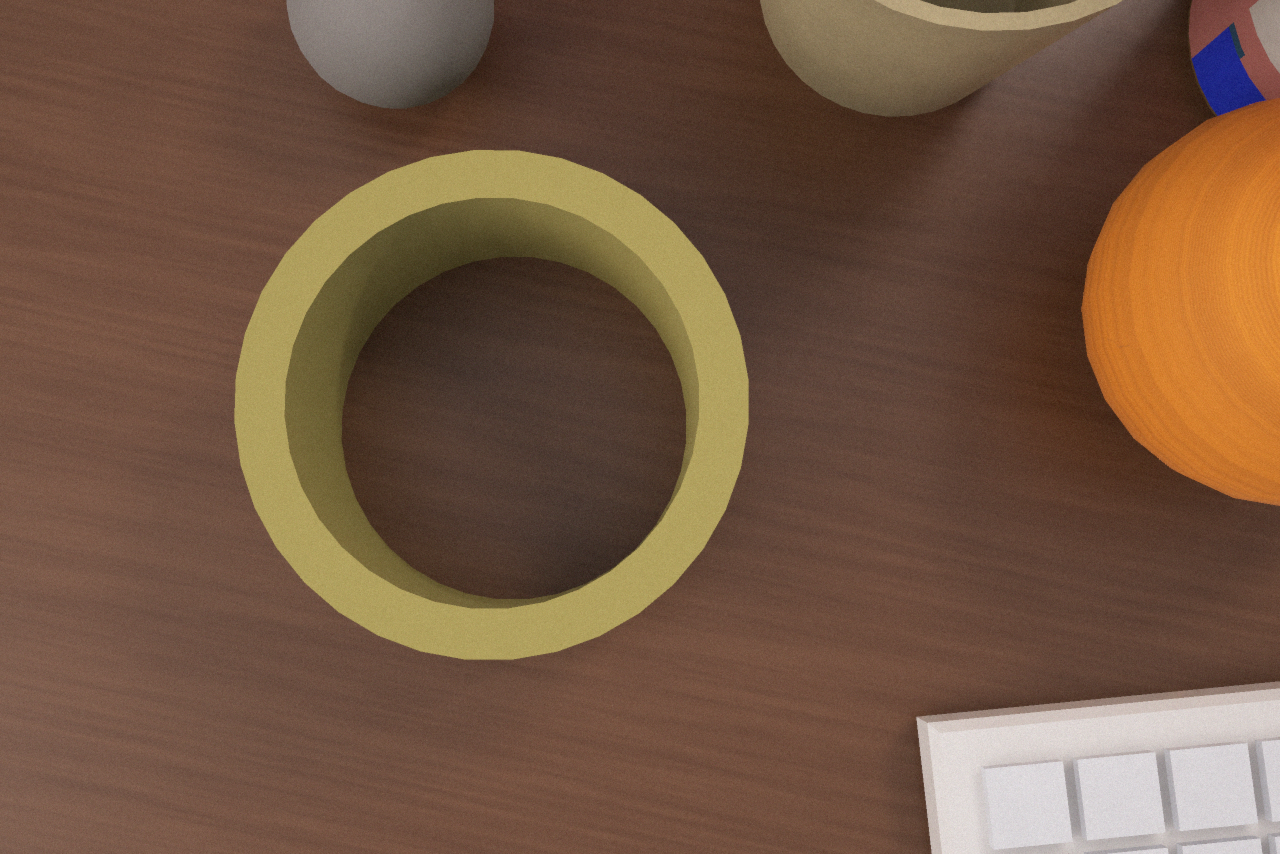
The camera sees the spot at pixel x=592, y=274 at a depth of twenty-nine centimetres.
Taking depth into account, the spot at pixel x=1199, y=489 and the spot at pixel x=1253, y=765 are six centimetres apart.
The spot at pixel x=1253, y=765 appears at a camera distance of twenty-seven centimetres.
The distance from the camera to the spot at pixel x=1103, y=192 comes out to twenty-nine centimetres.
Relative to the camera, the spot at pixel x=421, y=279 sits at a depth of twenty-eight centimetres.
